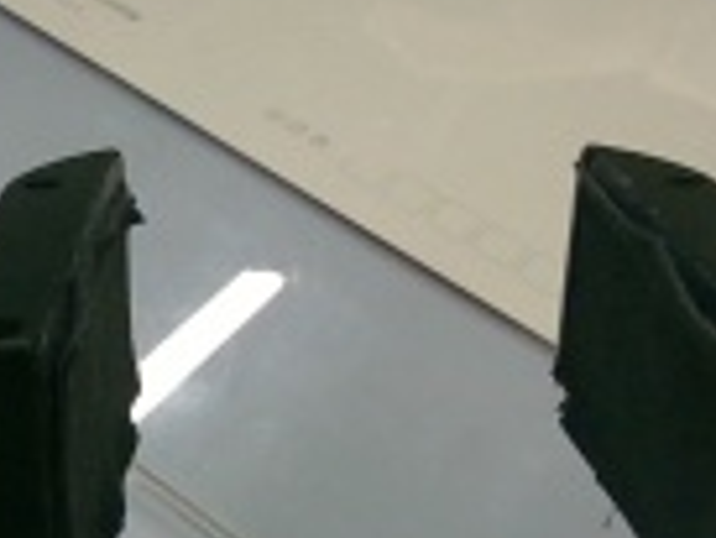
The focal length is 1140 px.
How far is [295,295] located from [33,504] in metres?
0.13

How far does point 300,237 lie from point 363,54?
0.06 metres

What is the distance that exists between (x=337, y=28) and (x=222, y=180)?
0.192 feet

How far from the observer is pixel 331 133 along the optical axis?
0.24 m

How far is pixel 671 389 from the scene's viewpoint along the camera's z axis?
0.301 ft

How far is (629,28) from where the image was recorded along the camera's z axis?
28.1cm

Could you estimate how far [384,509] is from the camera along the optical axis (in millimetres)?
177

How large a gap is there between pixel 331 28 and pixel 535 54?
0.157 ft

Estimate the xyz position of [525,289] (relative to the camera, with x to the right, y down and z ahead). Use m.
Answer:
(0.030, 0.004, 0.214)

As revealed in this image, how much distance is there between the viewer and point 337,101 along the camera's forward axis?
0.799 feet

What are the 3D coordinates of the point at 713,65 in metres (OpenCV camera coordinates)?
(0.083, -0.048, 0.276)

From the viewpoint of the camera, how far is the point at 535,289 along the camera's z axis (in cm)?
21.4

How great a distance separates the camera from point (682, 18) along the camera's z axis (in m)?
0.29

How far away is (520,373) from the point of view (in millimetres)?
201

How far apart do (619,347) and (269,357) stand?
10.0 centimetres

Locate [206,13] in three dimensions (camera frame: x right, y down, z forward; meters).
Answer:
(-0.035, -0.058, 0.258)

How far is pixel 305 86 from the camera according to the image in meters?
0.25
